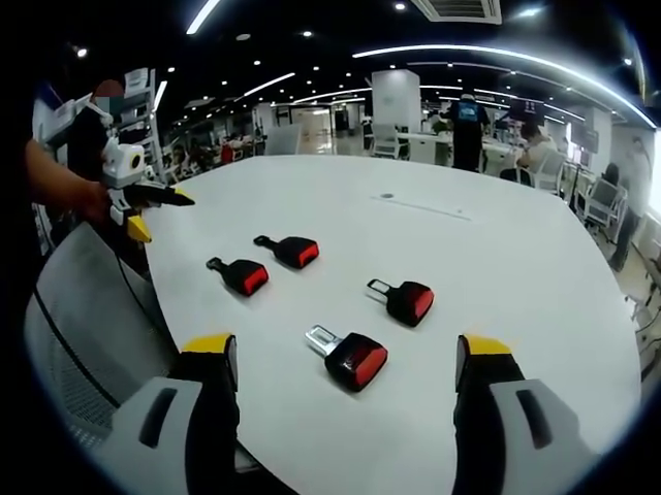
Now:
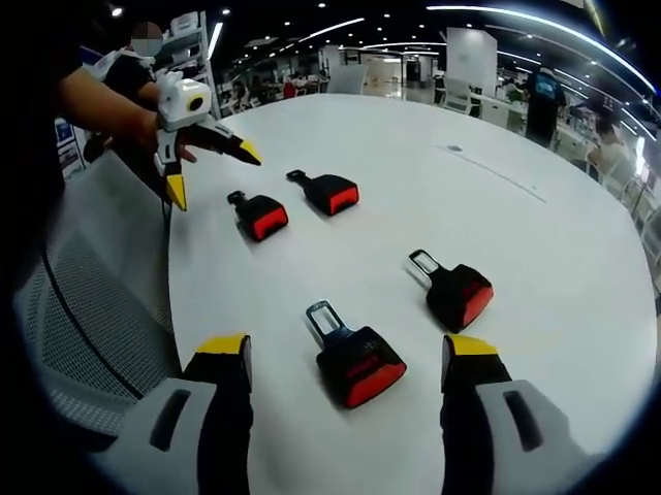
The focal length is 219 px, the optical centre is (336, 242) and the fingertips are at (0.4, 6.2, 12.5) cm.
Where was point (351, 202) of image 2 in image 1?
[314, 256]
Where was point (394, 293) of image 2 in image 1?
[362, 311]
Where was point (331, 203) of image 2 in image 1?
[300, 259]
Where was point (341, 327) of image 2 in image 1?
[334, 338]
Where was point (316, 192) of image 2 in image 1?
[285, 252]
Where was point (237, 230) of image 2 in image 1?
[225, 290]
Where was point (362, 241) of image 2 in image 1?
[329, 282]
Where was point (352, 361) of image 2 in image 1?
[350, 354]
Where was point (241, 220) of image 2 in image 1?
[227, 281]
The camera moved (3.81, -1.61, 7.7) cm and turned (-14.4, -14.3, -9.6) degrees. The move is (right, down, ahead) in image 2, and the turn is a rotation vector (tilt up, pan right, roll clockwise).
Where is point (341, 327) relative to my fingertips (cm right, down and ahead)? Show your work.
In image 1: (334, 338)
Lens distortion: too large to triangulate
Estimated depth ≈ 16.8 cm
Right of the camera ≈ 0.4 cm
Down from the camera ≈ 6.9 cm
Offset = (right, down, depth) − fingertips = (0.4, 6.9, 16.8) − (0.4, 6.2, 12.5) = (0.0, 0.7, 4.3) cm
Is that point where the fingertips would close? no
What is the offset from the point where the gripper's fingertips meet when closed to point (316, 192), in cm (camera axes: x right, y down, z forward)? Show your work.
In image 1: (285, 252)
Lens distortion: small
Corrected for the turn = (285, 252) rotated by (14.4, 14.3, 9.6) degrees = (344, 193)
Shift in x = 344 − 316 = 28 px
Pixels from centre = 344 − 336 = 8 px
Depth = (focal length × move right − pixels from centre × move ahead) ÷ shift = (219 × 3.81 − 8 × 7.7) ÷ 28 = (834.39 − 61.6) ÷ 28 = 772.79 ÷ 28 = 27.6 cm
Right of the camera ≈ -2.6 cm
Down from the camera ≈ -6.5 cm
Offset = (right, down, depth) − fingertips = (-2.6, -6.5, 27.6) − (0.4, 6.2, 12.5) = (-3.0, -12.7, 15.1) cm
Is that point where the fingertips would close? no
